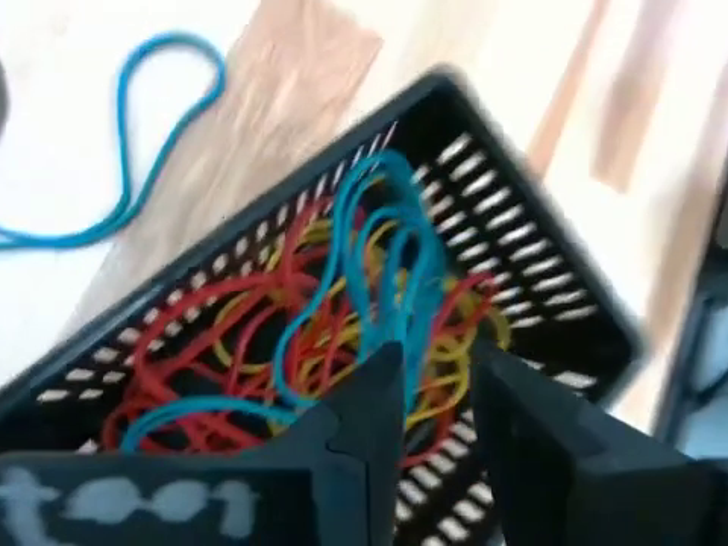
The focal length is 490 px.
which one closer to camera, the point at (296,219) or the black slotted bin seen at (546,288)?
point at (296,219)
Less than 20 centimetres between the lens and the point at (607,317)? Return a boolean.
true
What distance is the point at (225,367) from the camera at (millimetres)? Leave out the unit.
159
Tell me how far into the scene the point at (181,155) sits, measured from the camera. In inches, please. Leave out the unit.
6.6
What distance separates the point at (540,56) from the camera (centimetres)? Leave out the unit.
21.5
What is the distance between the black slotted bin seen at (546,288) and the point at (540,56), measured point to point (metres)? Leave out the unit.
0.115
